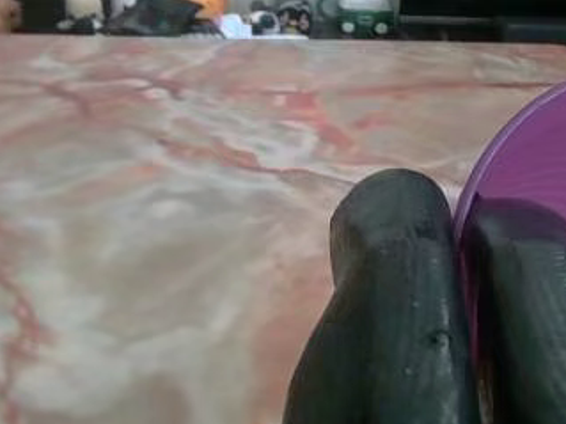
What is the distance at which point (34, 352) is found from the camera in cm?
39.4

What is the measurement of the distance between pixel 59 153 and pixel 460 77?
1.392 feet

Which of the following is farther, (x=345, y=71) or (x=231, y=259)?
(x=345, y=71)

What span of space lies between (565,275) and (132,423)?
31.1 cm

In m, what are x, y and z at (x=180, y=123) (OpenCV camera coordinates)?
(-0.089, -0.079, 0.642)

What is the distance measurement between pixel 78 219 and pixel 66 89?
0.241 meters

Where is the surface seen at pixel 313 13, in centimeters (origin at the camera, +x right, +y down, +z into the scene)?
(5.8, -39.7, 140.8)

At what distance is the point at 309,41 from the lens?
85.1cm

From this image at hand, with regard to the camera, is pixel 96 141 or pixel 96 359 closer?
pixel 96 359

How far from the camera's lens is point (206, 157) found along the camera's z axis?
0.586 metres

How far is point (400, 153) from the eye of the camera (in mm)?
600

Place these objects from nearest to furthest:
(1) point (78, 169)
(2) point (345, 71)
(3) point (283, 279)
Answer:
1. (3) point (283, 279)
2. (1) point (78, 169)
3. (2) point (345, 71)

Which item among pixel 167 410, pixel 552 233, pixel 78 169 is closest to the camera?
pixel 552 233

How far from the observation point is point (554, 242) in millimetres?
77

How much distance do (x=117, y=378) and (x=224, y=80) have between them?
0.414 meters

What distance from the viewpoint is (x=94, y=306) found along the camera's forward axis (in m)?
0.426

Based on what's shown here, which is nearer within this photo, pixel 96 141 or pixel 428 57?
pixel 96 141

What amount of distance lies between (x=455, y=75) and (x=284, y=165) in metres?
0.298

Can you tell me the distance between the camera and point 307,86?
73.0 cm

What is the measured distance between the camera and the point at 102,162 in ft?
1.882

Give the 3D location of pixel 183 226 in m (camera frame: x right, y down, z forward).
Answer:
(-0.066, 0.009, 0.498)

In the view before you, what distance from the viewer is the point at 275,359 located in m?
0.389

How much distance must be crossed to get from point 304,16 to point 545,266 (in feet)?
4.461
